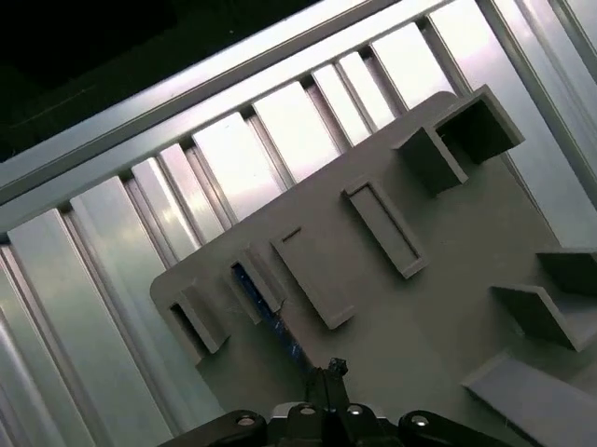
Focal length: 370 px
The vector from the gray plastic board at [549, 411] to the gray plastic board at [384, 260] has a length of 0.097 m.
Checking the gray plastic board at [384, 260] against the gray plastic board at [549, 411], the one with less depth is the gray plastic board at [549, 411].
